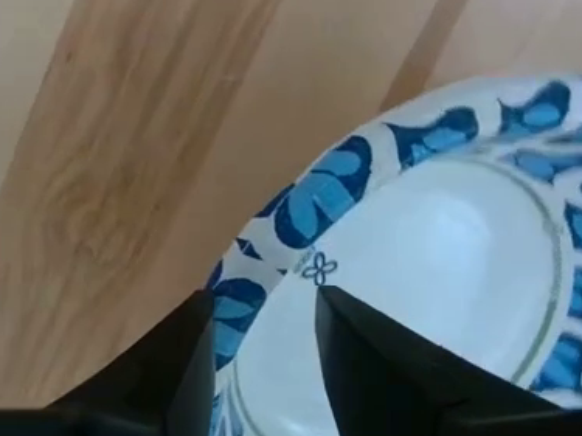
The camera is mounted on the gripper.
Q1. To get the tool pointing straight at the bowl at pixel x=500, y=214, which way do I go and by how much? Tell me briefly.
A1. Translate 0.081 m to the right and 0.003 m up.

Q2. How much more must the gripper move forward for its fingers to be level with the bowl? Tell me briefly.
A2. About 0.057 m, forward only.

